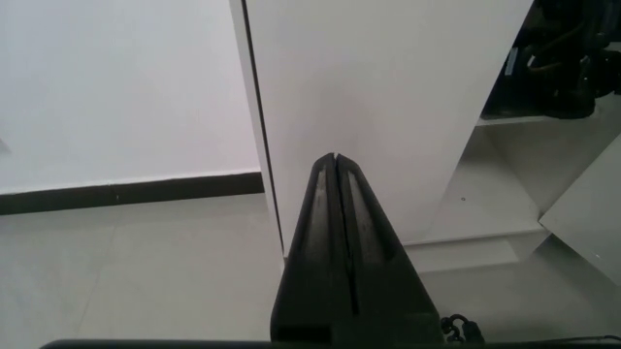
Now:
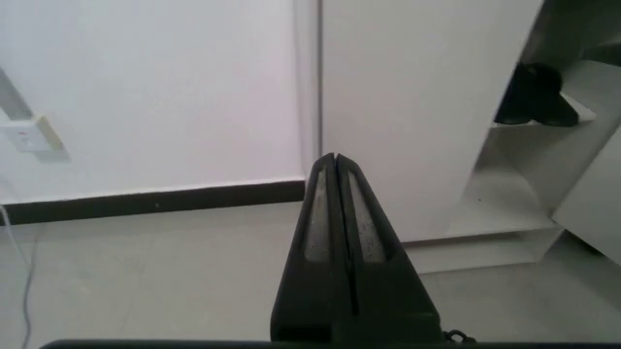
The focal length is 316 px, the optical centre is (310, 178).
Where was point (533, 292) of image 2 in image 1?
[517, 296]
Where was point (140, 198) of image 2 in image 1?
[94, 191]
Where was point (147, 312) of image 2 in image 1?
[102, 317]
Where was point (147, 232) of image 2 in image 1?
[106, 227]
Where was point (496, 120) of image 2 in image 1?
[484, 117]
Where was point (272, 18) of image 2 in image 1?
out of view
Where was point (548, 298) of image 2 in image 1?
[533, 303]
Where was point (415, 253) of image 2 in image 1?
hidden
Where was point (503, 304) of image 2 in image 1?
[483, 310]
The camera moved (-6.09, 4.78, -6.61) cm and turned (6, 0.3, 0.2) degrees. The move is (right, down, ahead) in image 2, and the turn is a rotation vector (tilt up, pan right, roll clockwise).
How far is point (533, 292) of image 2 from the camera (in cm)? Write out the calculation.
Match in image 1: (517, 296)
Lens distortion: small
Corrected for the turn = (517, 296) rotated by (-6, -0.3, -0.2) degrees = (525, 334)
Shift in y = 334 - 292 = 42 px
Pixels from centre = 334 - 178 = 156 px
Depth = (focal length × move down - pixels from centre × move ahead) / shift = (316 × 4.78 - 156 × (-6.61)) / 42 = (1510.48 - (-1031.16)) / 42 = 2541.64 / 42 = 60.5 cm
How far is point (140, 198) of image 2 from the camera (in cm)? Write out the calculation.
Match in image 1: (94, 191)
Lens distortion: small
Corrected for the turn = (94, 191) rotated by (-6, -0.3, -0.2) degrees = (89, 225)
Shift in x = 89 - 140 = -51 px
Pixels from centre = 89 - 310 = -221 px
Depth = (focal length × move right - pixels from centre × move ahead) / shift = (316 × (-6.09) - (-221) × (-6.61)) / (-51) = (-1924.44 - 1460.81) / (-51) = -3385.25 / (-51) = 66.4 cm
